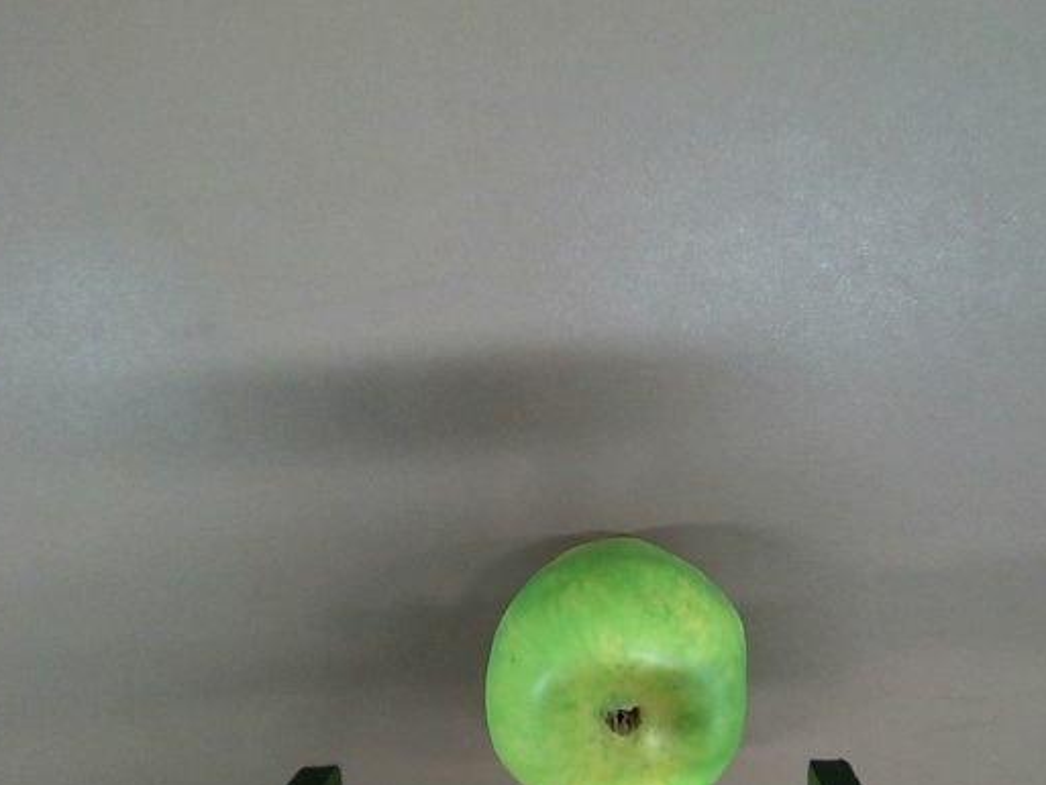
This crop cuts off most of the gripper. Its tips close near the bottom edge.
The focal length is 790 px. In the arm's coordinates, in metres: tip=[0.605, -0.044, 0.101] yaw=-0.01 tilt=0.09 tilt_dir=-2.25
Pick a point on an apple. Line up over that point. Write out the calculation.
Apple: at (618, 677)
Where the gripper would land: (595, 684)
Gap right in the image ≈ 0.006 m
Gap up in the image ≈ 0.002 m
Image right, in the arm's axes = (cos(yaw), sin(yaw)) = (cos(-0.01), sin(-0.01)) = (1.000, -0.010)
Image up, in the arm's axes = (-sin(yaw), cos(yaw)) = (0.010, 1.000)
Move = gap right * image right + gap up * image up = 0.006 * (1.000, -0.010) + 0.002 * (0.010, 1.000) = (0.006, 0.002) m
Target = tip + move = (0.605, -0.044) + (0.006, 0.002) = (0.611, -0.042) m
Distance to move = sqrt(0.006^2 + 0.002^2) = 0.006 m
Lined up before moving (within 0.02 m)? 0.006 < 0.02, so yes
